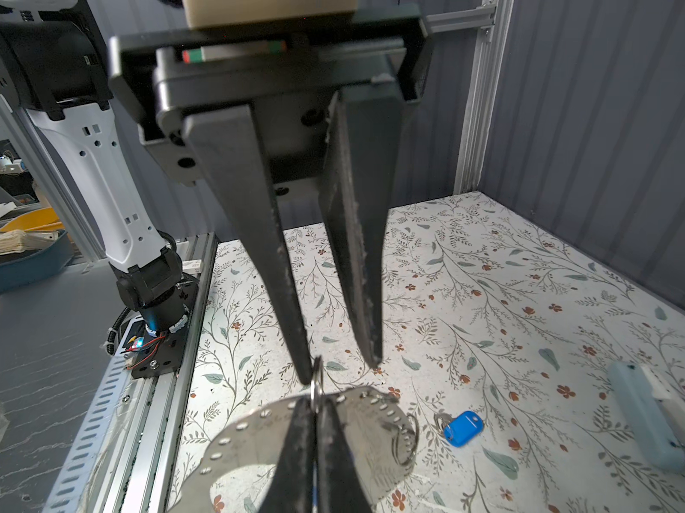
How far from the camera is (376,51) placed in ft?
0.295

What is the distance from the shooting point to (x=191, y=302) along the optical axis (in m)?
0.517

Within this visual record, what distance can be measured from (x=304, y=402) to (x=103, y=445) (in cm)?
41.3

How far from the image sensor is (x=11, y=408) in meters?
0.371

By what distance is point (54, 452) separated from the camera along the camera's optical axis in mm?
328

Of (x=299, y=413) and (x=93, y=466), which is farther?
(x=93, y=466)

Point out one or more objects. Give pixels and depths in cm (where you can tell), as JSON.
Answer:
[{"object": "keyring", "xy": [463, 429]}, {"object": "small split ring", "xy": [317, 379]}, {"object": "table", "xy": [499, 289], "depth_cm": 51.5}]

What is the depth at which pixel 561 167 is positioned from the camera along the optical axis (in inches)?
24.54

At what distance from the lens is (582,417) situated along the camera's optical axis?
35.1 centimetres

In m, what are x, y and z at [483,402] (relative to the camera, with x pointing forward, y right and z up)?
(0.367, 0.167, -0.164)

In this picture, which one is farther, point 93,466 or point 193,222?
point 193,222

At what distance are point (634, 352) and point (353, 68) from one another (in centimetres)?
52.2

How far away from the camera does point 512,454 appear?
323 millimetres

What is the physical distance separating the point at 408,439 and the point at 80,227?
825 mm

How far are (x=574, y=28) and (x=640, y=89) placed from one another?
0.529ft

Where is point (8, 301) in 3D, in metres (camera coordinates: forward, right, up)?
(0.558, -0.722, -0.092)

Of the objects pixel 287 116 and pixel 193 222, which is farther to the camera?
pixel 193 222

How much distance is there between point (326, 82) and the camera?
8.2cm
